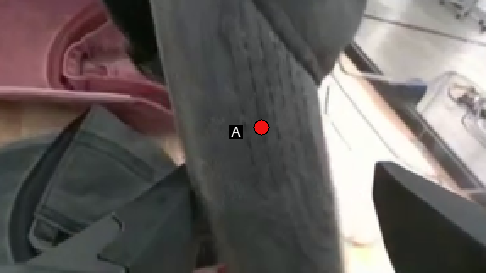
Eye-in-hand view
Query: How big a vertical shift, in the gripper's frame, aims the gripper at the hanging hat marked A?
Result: up by 0.020 m
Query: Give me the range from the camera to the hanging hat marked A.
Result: around 0.087 m
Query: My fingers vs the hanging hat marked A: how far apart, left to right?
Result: left by 0.008 m
